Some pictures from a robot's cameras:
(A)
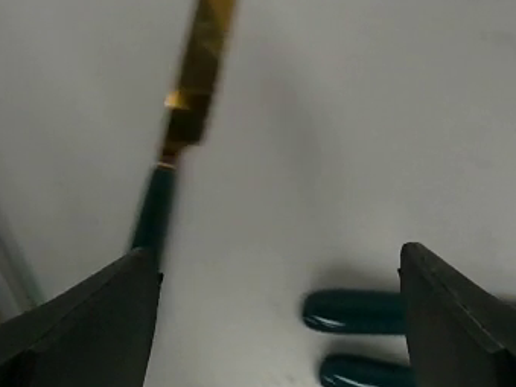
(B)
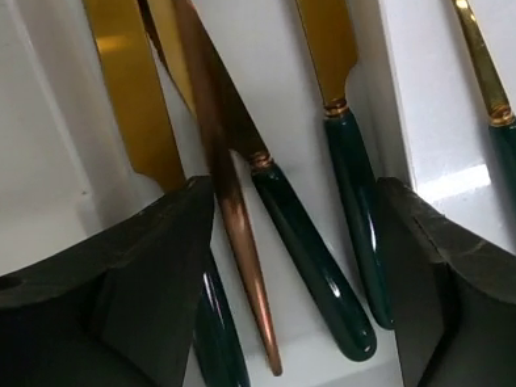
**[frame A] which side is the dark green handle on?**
Right

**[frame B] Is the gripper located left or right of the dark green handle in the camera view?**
Left

